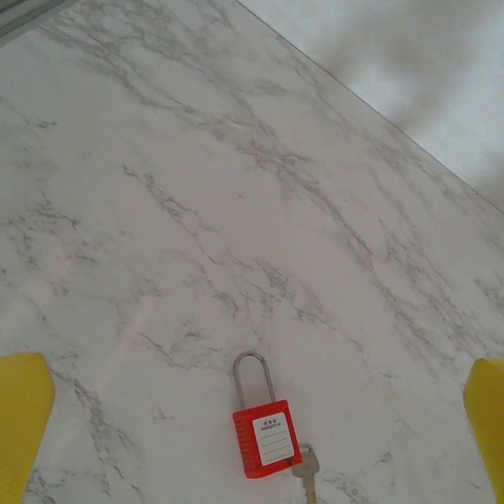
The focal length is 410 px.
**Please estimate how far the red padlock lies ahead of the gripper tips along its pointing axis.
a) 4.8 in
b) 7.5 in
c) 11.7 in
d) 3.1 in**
a

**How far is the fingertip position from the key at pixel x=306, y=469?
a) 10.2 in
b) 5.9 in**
a

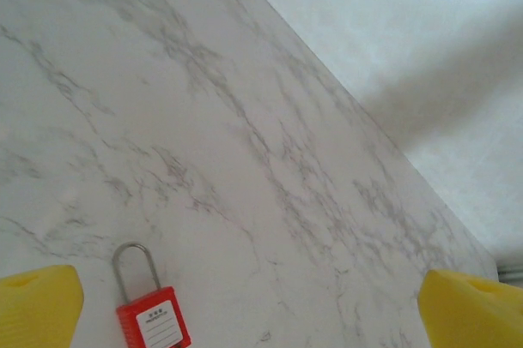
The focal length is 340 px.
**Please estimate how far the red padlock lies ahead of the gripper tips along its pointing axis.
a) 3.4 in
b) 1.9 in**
a

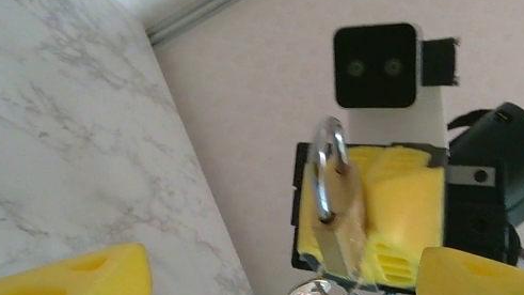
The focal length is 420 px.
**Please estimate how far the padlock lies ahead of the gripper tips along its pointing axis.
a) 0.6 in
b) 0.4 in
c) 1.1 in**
c

